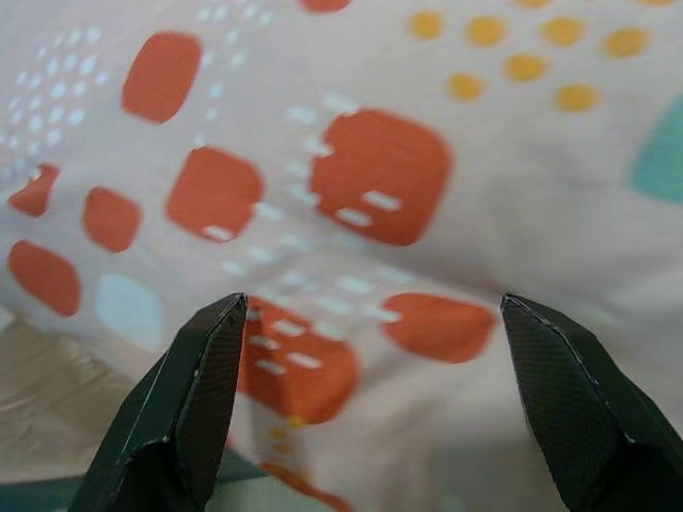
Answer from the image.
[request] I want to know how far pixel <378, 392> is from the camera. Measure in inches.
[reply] 4.4 inches
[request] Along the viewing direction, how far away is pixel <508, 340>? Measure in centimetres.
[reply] 10.5 centimetres
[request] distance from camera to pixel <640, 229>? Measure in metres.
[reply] 0.090 metres
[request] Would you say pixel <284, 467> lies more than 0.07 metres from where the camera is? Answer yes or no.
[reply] yes
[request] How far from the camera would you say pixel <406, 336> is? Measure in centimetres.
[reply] 10.9 centimetres
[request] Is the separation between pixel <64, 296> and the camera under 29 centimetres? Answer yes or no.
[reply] yes
